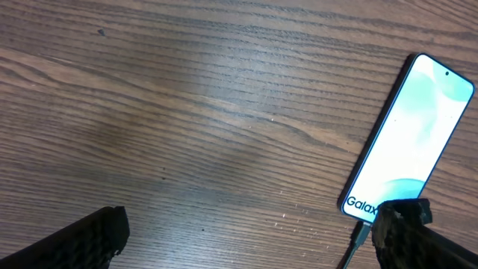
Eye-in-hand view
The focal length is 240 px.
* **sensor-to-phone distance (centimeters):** 22
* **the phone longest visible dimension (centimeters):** 16
